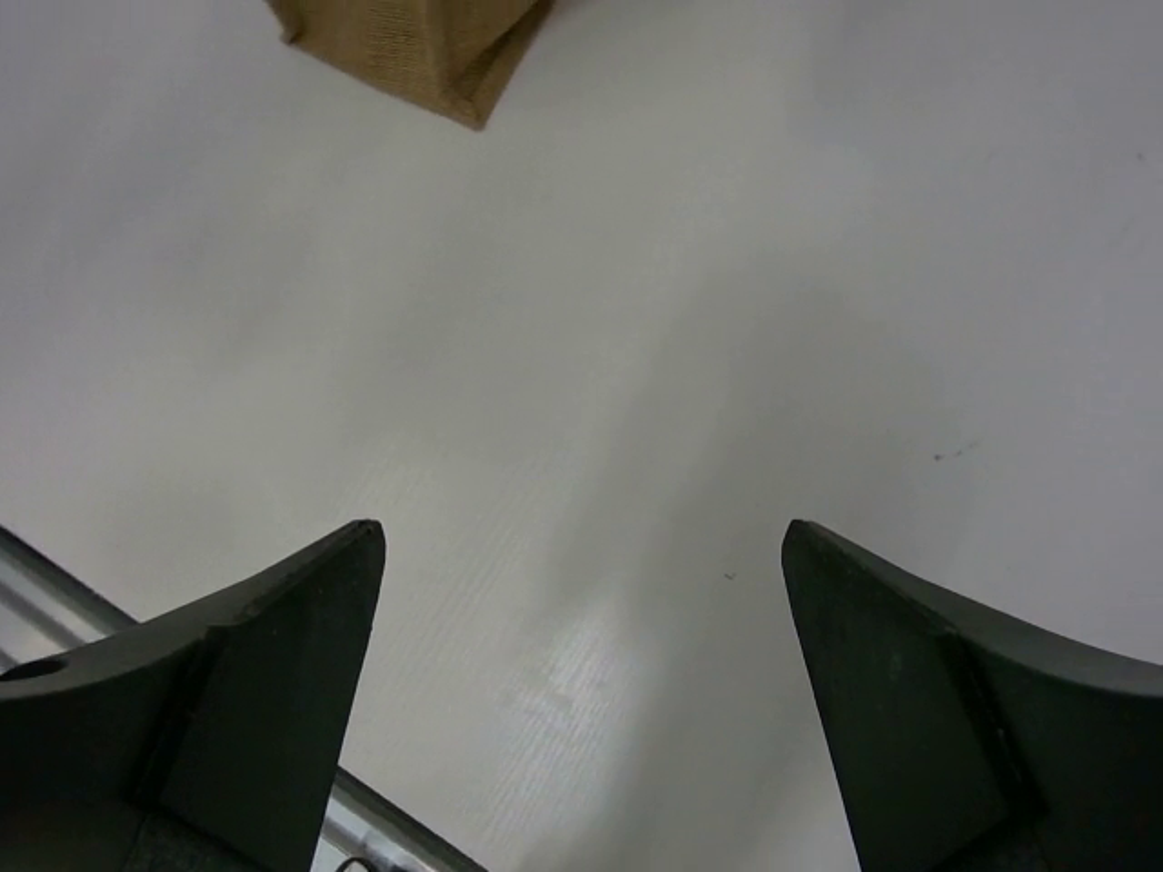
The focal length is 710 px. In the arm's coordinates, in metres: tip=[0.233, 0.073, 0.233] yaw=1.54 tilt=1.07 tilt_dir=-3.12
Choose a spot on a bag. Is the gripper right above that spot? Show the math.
Bag: at (446, 55)
Where the gripper would land: (629, 565)
Gap right in the picture: about -0.091 m
Gap up in the picture: about 0.270 m
Picture right, in the arm's axes = (cos(yaw), sin(yaw)) = (cos(1.54), sin(1.54)) = (0.031, 1.000)
Picture up, in the arm's axes = (-sin(yaw), cos(yaw)) = (-1.000, 0.031)
Move = gap right * picture right + gap up * picture up = -0.091 * (0.031, 1.000) + 0.270 * (-1.000, 0.031) = (-0.273, -0.083) m
Goal = tip + move = (0.233, 0.073) + (-0.273, -0.083) = (-0.040, -0.010) m
Distance to move = sqrt((-0.273)^2 + (-0.083)^2) = 0.285 m
Lined up (within 0.02 m)? 0.285 >= 0.02, so no
